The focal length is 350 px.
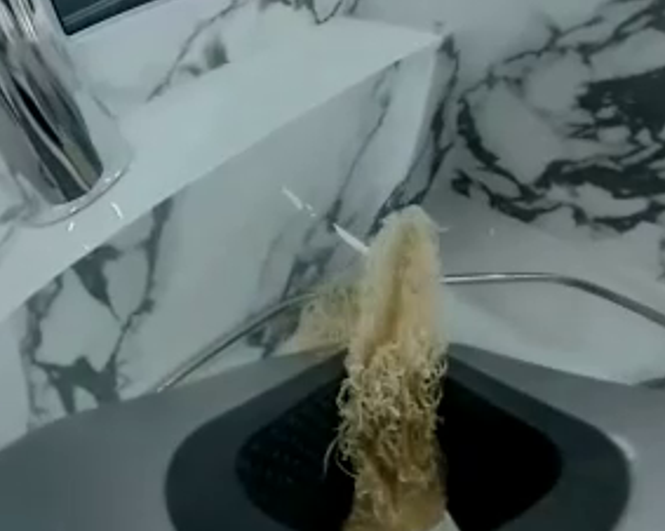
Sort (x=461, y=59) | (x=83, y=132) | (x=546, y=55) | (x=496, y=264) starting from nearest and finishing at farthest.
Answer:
(x=83, y=132) < (x=546, y=55) < (x=461, y=59) < (x=496, y=264)

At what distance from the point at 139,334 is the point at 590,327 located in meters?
0.22

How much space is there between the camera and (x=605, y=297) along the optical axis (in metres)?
0.18

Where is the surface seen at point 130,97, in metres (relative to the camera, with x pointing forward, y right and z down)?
(0.149, -0.100, -0.074)

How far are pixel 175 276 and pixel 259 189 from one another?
0.04 m

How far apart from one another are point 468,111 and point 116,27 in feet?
0.67

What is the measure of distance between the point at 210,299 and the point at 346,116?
0.10 m

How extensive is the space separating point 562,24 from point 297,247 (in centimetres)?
16.8

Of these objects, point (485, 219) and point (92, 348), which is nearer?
point (92, 348)

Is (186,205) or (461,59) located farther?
(461,59)

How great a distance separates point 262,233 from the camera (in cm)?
14.6

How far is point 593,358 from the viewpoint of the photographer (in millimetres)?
166

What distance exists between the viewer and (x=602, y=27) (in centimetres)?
10.5

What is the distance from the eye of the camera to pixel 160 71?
0.496ft

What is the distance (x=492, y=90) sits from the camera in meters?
0.17

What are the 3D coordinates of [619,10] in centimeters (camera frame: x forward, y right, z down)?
(9.5, 12.3, -10.5)

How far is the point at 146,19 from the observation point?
13.6 cm

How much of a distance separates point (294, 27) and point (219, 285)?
0.499ft

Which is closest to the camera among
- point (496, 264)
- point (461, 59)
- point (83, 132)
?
point (83, 132)

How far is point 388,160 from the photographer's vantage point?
0.598ft

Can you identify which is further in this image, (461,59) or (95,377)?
(461,59)

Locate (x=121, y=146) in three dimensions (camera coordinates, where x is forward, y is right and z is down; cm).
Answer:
(12.7, -8.5, -4.2)

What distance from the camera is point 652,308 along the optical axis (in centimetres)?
16.6
